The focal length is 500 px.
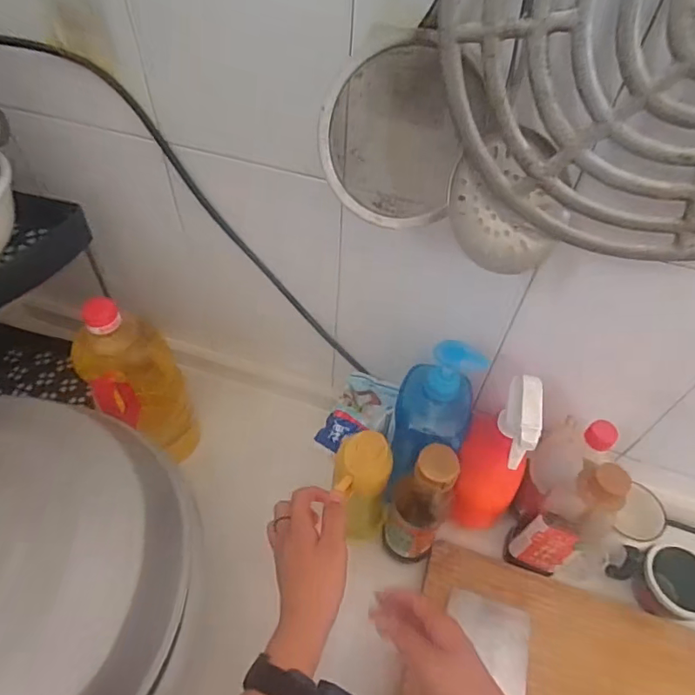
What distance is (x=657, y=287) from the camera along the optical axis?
0.546 metres

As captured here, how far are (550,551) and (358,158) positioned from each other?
0.483 metres

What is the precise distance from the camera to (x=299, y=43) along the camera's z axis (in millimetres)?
621

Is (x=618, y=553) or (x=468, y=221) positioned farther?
(x=618, y=553)

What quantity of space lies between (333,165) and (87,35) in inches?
10.55

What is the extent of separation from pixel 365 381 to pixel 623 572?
0.402m

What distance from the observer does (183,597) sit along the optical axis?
0.449 metres

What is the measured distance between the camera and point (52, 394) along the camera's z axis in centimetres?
76.5

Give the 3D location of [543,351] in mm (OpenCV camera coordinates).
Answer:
(247, 5, 633)

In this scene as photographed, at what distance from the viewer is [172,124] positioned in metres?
0.617

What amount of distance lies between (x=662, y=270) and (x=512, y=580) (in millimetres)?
403

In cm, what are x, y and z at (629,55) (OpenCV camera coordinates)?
(17.2, -17.9, 30.6)

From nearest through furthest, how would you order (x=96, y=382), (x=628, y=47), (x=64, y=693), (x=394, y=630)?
(x=628, y=47)
(x=64, y=693)
(x=394, y=630)
(x=96, y=382)

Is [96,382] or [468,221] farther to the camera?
[96,382]

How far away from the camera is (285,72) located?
0.637m

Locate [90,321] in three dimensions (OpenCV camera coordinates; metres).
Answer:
(-0.262, -0.026, 0.510)

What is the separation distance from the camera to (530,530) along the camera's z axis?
0.573m

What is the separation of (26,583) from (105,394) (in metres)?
0.221

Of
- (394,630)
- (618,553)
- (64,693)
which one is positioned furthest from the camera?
(618,553)

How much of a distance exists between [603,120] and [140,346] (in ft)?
1.630

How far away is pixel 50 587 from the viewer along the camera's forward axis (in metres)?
0.393

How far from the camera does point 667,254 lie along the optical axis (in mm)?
396

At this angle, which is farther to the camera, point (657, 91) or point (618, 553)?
point (618, 553)
